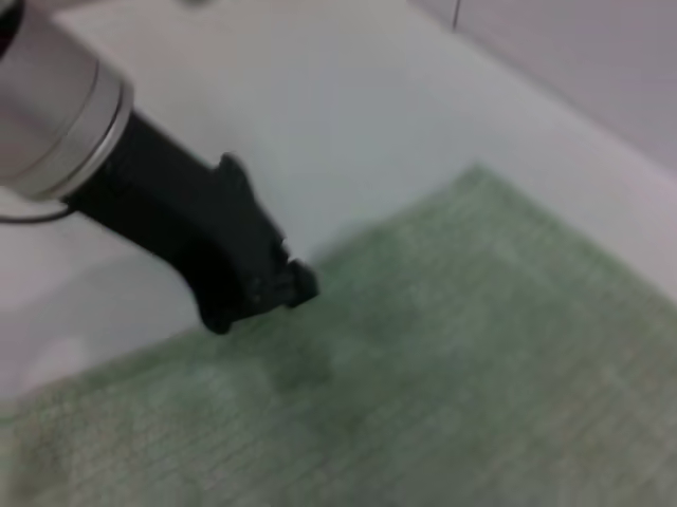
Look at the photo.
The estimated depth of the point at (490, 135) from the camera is 49.8 centimetres.
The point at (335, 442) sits 32.2 centimetres from the camera.
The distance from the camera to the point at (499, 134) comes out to 49.9 centimetres.
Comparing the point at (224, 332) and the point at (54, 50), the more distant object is the point at (224, 332).
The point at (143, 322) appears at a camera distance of 37.1 centimetres.
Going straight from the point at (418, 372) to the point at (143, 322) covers 16.0 centimetres.
